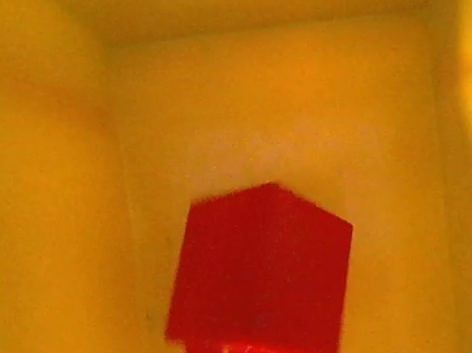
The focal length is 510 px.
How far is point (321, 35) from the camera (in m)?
0.154
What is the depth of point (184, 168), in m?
0.158
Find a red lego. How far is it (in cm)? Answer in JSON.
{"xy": [261, 276], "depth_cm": 11.6}
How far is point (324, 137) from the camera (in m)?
0.157
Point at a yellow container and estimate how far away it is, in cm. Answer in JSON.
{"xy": [13, 179], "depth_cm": 9.9}
